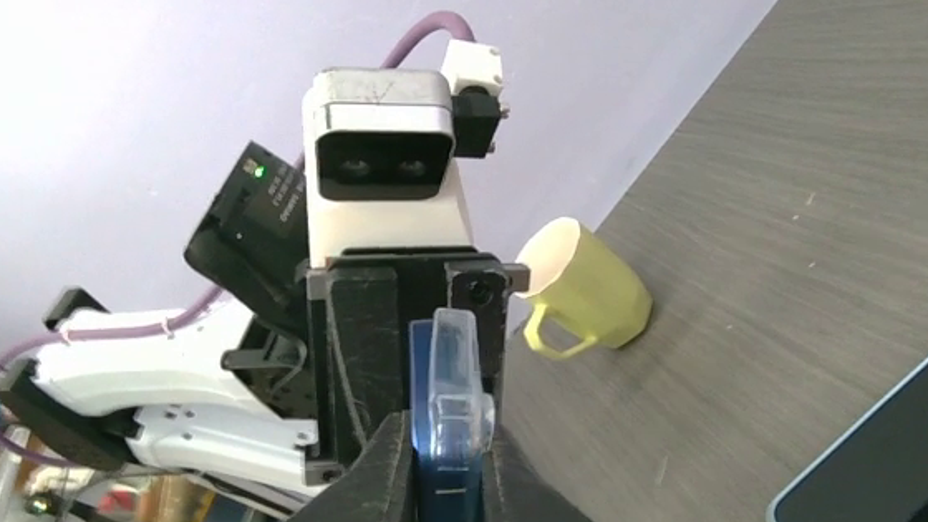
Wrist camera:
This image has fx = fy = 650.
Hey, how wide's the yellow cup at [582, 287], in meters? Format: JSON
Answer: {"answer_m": 0.122}
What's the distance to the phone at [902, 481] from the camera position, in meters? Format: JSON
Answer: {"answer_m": 0.339}
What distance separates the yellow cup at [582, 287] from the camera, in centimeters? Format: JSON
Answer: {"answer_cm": 53.6}
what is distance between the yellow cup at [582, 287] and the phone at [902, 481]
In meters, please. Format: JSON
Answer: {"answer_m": 0.268}
